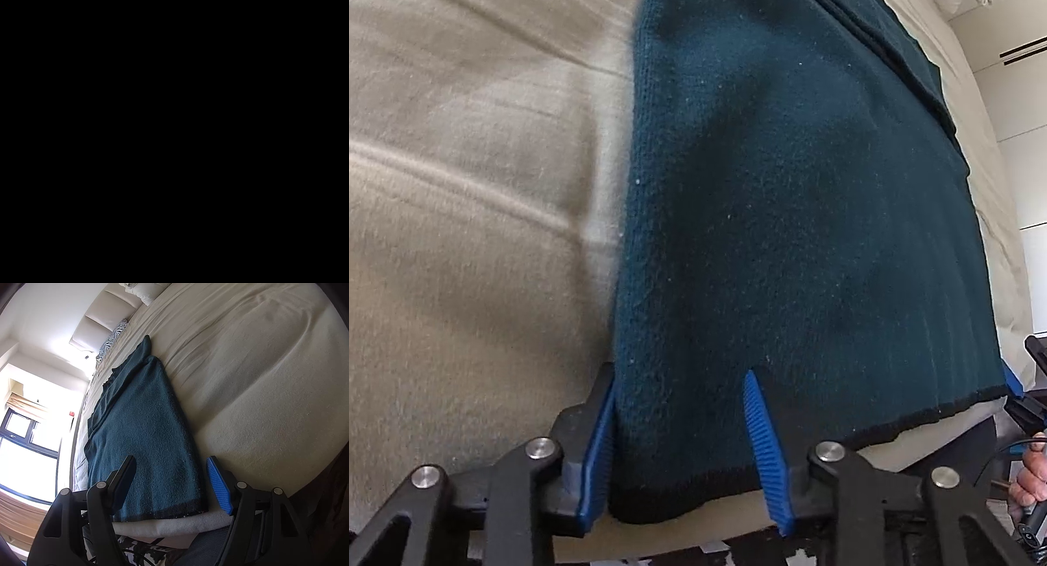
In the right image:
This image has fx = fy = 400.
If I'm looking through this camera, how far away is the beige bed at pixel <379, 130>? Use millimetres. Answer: Approx. 70 mm
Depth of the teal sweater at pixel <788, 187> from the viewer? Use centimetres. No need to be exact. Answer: Approx. 16 cm
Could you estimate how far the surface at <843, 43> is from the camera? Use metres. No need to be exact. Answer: Approx. 0.24 m
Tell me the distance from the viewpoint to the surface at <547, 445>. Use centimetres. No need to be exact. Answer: Approx. 7 cm
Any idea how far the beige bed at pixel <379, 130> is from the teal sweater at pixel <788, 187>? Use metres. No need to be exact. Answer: Approx. 0.15 m
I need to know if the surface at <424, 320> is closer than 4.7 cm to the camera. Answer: No
